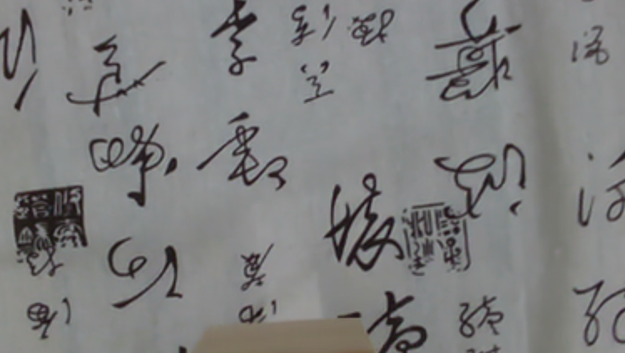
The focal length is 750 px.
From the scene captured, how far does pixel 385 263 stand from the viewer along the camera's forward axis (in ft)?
1.112

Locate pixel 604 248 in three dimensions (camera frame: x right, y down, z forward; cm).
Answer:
(12.9, 3.2, 33.7)

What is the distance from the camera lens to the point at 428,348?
338 mm

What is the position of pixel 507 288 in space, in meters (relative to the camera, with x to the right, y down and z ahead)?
(0.087, 0.050, 0.338)

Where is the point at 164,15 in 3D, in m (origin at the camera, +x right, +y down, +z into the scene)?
(-0.066, -0.071, 0.335)

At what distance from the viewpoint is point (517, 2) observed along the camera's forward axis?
33.5 cm

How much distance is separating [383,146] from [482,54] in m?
0.059

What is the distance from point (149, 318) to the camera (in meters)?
0.337

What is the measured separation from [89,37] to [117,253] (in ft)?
0.318

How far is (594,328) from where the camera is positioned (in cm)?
33.7

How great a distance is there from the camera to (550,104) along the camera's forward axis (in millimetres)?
336

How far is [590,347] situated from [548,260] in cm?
4.3

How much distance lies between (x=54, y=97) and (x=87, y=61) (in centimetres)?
2.2

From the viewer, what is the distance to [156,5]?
13.20 inches

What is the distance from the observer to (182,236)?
33.6 cm

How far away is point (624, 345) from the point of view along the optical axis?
13.32 inches

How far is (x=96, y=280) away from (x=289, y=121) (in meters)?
0.113

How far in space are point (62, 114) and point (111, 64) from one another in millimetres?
31
